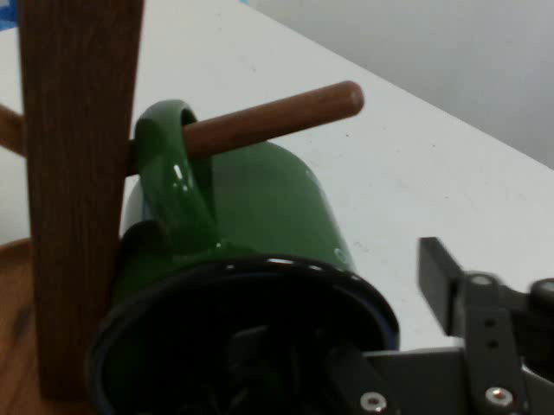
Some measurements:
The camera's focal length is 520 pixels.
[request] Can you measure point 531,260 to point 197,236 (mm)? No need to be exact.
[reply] 311
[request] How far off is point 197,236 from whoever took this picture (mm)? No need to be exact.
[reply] 137
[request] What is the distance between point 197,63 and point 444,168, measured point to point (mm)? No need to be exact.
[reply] 226
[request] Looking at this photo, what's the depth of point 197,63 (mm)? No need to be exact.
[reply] 449
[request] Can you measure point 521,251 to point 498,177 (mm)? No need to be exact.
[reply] 89
